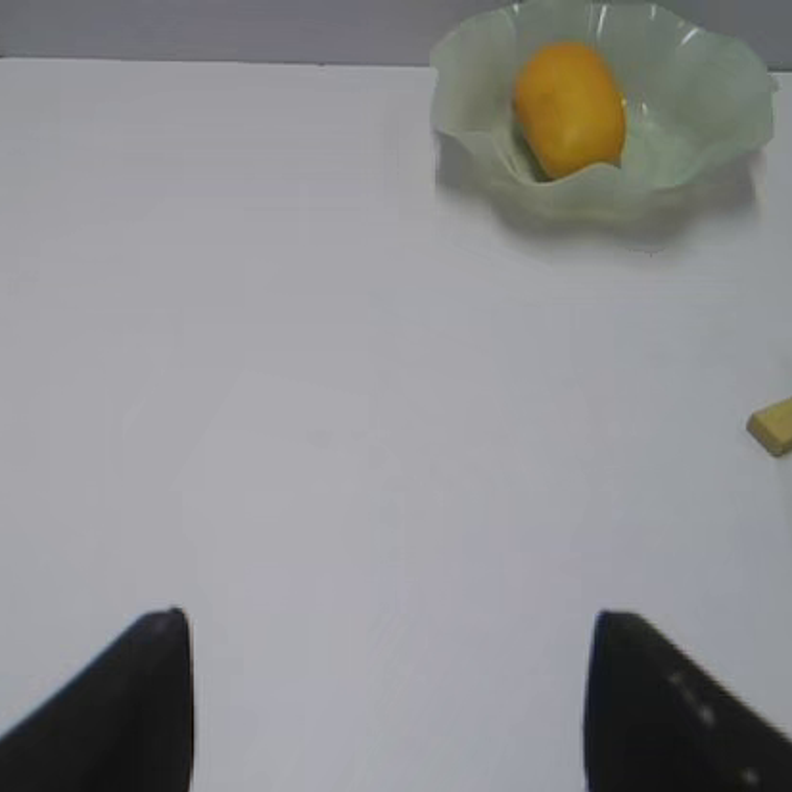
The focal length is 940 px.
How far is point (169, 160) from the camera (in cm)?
60.6
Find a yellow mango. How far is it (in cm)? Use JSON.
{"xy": [564, 100], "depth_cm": 56.1}
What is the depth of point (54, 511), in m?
0.42
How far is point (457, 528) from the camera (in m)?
0.42
